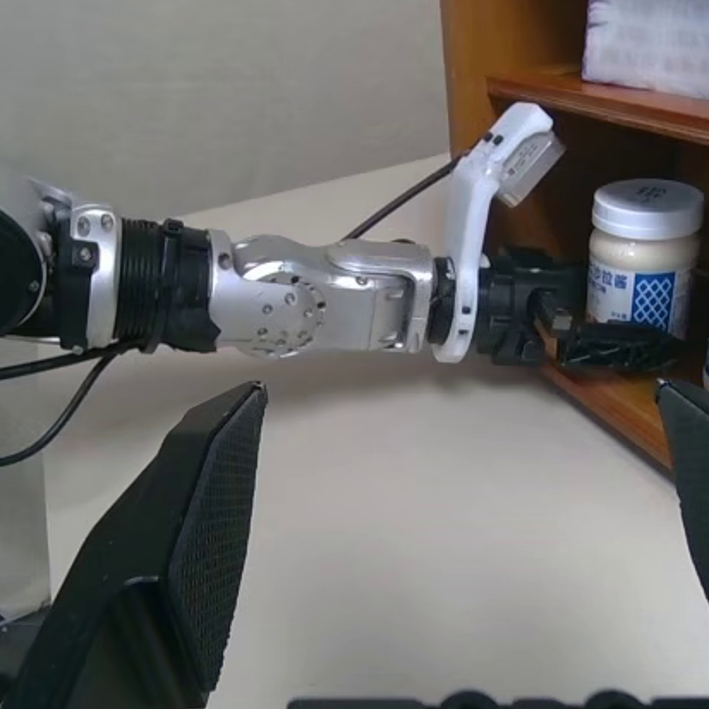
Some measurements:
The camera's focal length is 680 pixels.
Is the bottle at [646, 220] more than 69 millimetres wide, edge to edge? No.
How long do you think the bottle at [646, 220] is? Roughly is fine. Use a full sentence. A ruler laid along the bottle at [646, 220] would read about 73 millimetres.
